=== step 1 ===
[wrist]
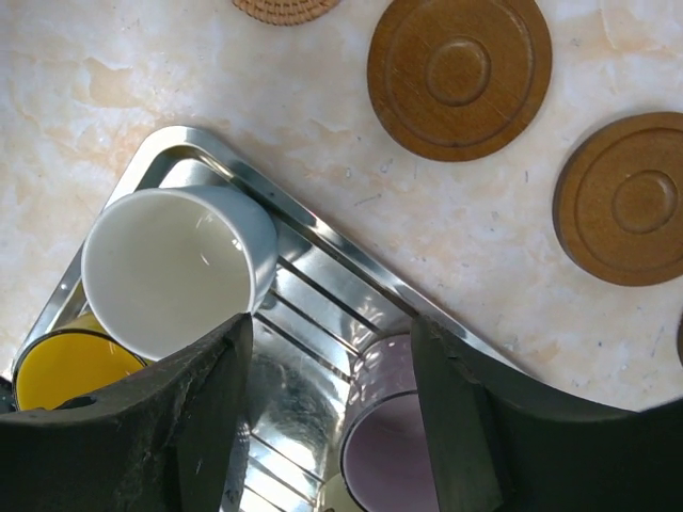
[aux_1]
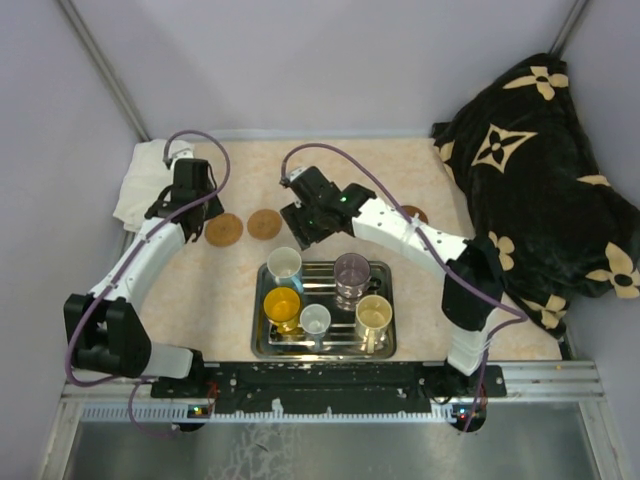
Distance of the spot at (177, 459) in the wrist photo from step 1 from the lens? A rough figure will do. Approximately 8 centimeters
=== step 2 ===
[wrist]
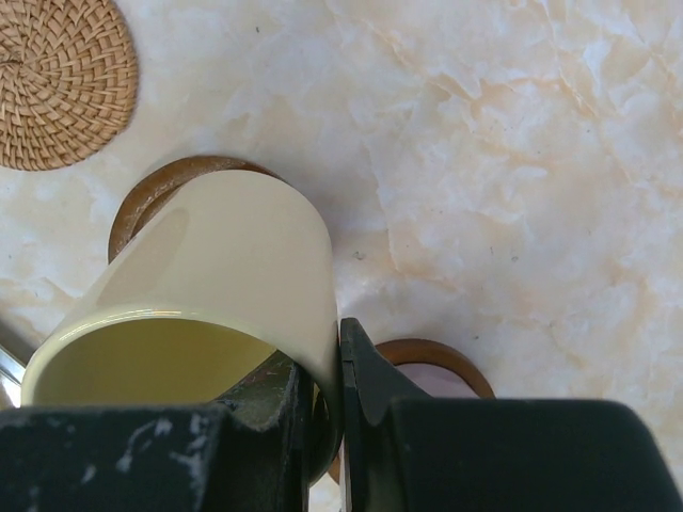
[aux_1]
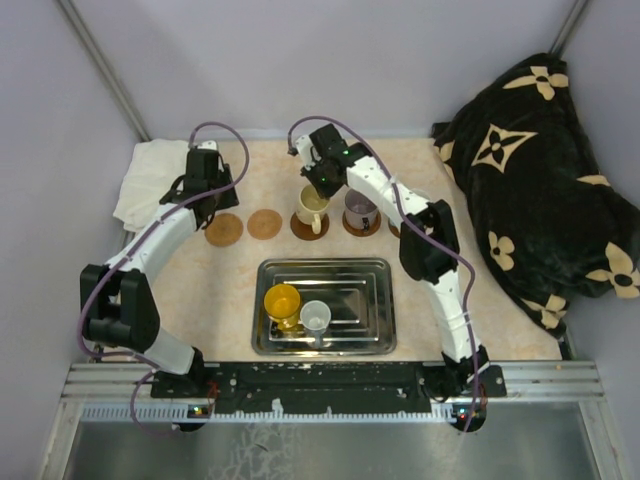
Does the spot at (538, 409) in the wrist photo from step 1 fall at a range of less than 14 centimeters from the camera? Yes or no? Yes
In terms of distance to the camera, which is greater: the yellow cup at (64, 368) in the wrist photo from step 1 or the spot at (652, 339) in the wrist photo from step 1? The spot at (652, 339) in the wrist photo from step 1
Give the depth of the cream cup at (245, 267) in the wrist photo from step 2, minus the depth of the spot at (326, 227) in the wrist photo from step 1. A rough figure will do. -17 centimeters
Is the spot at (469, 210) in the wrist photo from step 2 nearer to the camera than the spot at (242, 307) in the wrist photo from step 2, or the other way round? The spot at (242, 307) in the wrist photo from step 2
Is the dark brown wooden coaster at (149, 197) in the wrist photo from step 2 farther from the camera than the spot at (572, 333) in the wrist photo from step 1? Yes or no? No
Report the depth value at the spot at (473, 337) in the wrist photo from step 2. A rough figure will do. Approximately 25 centimeters
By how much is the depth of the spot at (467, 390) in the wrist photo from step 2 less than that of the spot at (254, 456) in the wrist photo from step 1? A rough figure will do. 10 centimeters
